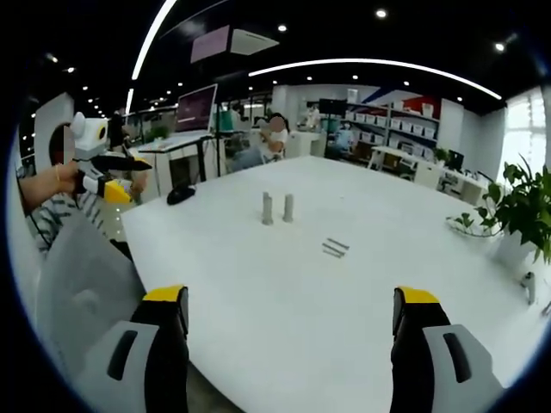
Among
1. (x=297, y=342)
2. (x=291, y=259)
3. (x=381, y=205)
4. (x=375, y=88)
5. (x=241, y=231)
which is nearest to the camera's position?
(x=297, y=342)

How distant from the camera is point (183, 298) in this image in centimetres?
9.1

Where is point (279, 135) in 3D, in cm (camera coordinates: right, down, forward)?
(-7.6, -100.5, 233.4)

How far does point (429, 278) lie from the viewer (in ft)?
0.862

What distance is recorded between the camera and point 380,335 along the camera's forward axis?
180 mm

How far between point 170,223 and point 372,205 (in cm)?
61.2

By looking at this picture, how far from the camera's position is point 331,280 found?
281 millimetres

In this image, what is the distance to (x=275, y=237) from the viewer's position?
38.6cm

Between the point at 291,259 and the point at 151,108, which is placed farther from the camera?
the point at 151,108

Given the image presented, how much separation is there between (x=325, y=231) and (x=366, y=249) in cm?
10.5

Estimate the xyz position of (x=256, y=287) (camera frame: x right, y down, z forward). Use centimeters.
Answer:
(-4.5, 12.1, 26.1)

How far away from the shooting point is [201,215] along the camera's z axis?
1.465ft

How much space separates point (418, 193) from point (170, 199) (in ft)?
3.467

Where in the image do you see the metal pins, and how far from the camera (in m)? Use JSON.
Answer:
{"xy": [267, 210], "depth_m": 0.433}

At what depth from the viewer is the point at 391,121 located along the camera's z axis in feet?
13.322

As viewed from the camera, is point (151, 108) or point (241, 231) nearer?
point (241, 231)

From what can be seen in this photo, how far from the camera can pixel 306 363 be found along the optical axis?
0.508ft

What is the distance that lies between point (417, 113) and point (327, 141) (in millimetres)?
2866
